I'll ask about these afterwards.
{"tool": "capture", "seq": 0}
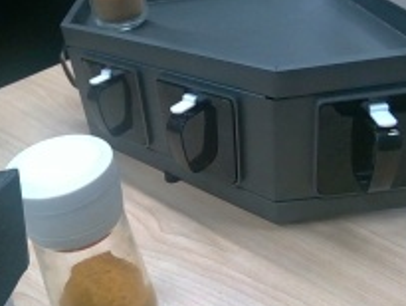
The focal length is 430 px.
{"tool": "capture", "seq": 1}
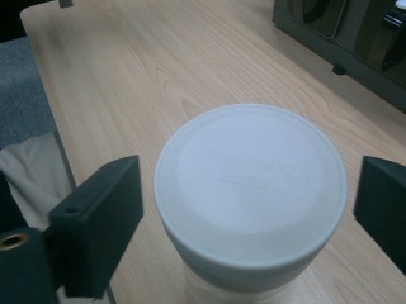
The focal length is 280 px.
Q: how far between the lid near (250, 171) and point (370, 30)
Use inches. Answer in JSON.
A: {"answer_in": 11.6}
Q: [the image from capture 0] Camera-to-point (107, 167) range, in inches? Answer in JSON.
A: {"answer_in": 7.9}
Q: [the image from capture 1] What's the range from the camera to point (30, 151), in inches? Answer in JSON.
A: {"answer_in": 17.1}
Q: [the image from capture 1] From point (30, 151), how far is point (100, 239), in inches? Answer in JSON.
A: {"answer_in": 17.0}
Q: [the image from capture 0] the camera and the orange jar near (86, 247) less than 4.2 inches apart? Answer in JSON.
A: {"answer": false}
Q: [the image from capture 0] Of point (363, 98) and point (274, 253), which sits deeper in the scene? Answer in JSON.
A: {"answer": "point (274, 253)"}
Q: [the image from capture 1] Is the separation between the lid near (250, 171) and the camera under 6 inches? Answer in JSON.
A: {"answer": true}
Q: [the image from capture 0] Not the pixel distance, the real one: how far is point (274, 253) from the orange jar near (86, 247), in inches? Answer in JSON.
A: {"answer_in": 6.2}
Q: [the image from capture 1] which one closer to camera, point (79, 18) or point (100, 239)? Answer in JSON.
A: {"answer": "point (100, 239)"}
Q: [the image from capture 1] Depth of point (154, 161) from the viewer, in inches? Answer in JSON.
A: {"answer_in": 12.1}
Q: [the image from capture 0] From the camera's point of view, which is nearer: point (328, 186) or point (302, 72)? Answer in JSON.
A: {"answer": "point (302, 72)"}
